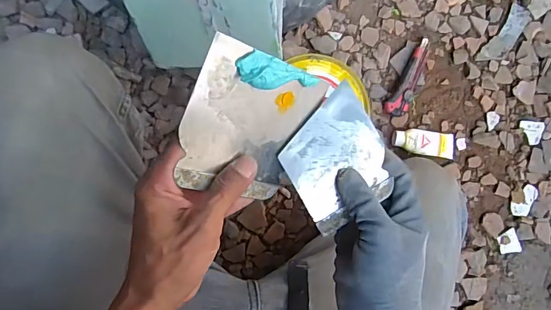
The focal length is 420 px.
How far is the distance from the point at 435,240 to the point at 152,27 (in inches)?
17.19

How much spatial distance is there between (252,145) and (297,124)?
0.05 meters

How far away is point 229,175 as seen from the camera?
34.4cm

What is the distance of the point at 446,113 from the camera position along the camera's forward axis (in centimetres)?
72.7

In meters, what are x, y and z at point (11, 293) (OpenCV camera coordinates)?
(-0.222, 0.118, 0.386)

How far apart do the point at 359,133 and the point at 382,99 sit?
0.36 metres

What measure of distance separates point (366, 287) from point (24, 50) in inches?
14.82

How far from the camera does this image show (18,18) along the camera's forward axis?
2.252 ft

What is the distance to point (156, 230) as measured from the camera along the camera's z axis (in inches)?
12.42

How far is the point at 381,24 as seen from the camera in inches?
28.48

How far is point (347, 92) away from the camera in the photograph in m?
0.38

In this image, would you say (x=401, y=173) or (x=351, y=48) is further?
(x=351, y=48)

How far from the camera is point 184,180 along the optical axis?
0.34 m

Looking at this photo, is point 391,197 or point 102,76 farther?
point 102,76

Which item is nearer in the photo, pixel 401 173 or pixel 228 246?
pixel 401 173

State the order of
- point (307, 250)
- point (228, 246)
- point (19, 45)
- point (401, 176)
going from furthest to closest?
1. point (228, 246)
2. point (307, 250)
3. point (19, 45)
4. point (401, 176)

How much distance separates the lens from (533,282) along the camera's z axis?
717mm

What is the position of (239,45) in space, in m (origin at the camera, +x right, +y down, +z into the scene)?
(-0.026, -0.082, 0.317)

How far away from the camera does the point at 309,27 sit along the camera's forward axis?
2.345 feet

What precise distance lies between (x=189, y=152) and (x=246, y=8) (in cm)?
22.3

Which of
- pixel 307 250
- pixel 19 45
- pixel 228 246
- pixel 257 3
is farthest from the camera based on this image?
pixel 228 246

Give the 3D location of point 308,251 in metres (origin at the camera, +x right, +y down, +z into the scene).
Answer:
(0.044, 0.124, 0.540)

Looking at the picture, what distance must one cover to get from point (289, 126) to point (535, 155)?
0.58 m
